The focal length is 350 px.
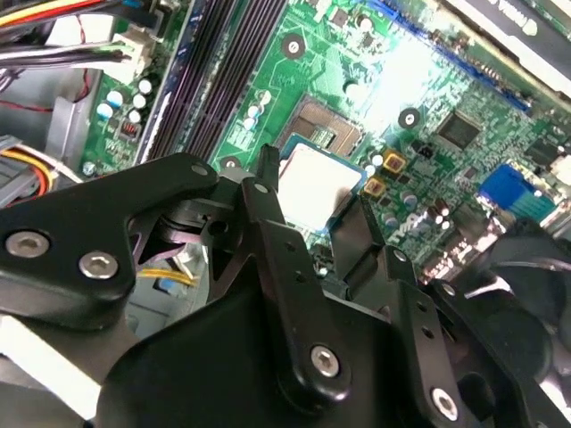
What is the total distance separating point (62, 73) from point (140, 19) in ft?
0.271

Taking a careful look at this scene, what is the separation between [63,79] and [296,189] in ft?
0.495

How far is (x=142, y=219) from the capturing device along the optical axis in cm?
8.5

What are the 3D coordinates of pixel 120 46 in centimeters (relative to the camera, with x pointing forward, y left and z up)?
(15.2, 7.1, 7.2)

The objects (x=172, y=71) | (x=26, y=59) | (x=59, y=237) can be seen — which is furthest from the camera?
(x=172, y=71)

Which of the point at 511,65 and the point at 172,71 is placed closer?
the point at 511,65

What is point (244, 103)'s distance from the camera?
0.632 feet

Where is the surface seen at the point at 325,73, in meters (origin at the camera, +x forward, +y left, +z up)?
(0.184, -0.021, 0.072)

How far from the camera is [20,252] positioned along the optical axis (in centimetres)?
5.9

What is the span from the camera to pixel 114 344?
2.48 inches

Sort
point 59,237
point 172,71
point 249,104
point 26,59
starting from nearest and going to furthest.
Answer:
1. point 59,237
2. point 26,59
3. point 172,71
4. point 249,104

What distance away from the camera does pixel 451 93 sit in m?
0.189

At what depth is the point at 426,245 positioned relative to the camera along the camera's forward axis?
24.6cm

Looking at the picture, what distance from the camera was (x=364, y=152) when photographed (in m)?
0.208

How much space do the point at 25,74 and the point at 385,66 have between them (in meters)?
0.197

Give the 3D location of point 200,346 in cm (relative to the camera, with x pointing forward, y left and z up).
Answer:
(6.2, 1.5, -2.4)

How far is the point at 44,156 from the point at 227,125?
0.102 m

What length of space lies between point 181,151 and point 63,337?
6.10 inches

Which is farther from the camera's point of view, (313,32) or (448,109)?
(448,109)

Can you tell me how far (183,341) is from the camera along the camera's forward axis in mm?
62

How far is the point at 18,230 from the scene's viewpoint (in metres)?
0.063

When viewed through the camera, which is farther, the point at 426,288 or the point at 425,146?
the point at 425,146

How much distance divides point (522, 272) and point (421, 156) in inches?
3.19
